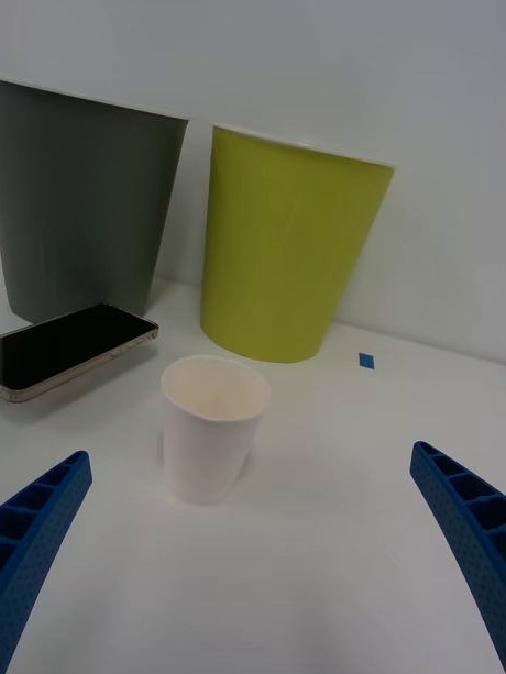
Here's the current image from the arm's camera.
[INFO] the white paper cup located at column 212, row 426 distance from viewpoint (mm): 251
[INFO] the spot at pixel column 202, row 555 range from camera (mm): 262
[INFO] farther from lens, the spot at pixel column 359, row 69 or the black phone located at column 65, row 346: spot at pixel column 359, row 69
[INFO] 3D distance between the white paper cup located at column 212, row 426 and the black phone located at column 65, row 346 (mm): 181
